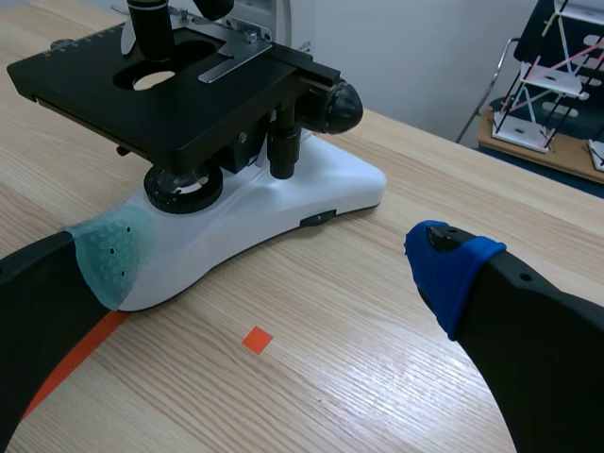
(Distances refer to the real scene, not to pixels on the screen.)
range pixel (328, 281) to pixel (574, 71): 108.3 cm
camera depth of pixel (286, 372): 30.2 cm
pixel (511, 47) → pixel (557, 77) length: 23.9 cm
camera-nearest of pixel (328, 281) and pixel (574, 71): pixel (328, 281)
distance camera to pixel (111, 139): 20.4 cm
